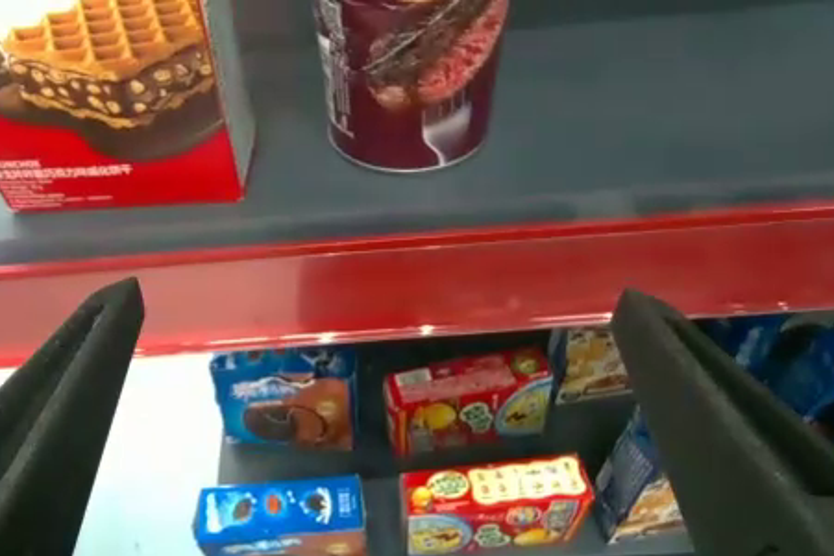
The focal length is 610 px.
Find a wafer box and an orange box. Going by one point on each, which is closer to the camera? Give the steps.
Wafer box: pixel (93, 91), depth ≈ 18.6 cm
Orange box: pixel (487, 507), depth ≈ 46.2 cm
Compare the depths: 18.6 < 46.2
Closer: wafer box
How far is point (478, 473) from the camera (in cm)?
47.9
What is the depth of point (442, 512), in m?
0.461
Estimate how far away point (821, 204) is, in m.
0.203
